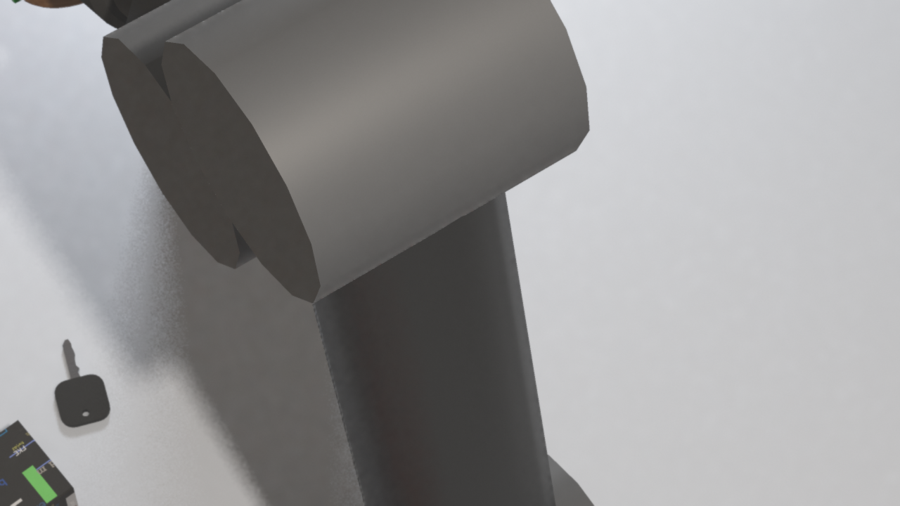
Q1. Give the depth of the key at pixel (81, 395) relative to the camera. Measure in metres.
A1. 1.42 m

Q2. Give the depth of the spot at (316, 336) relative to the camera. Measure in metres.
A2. 1.45 m

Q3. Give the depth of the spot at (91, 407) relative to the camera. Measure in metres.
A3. 1.42 m

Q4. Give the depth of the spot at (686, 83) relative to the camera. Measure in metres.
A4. 1.53 m

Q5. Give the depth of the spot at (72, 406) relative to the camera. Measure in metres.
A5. 1.42 m

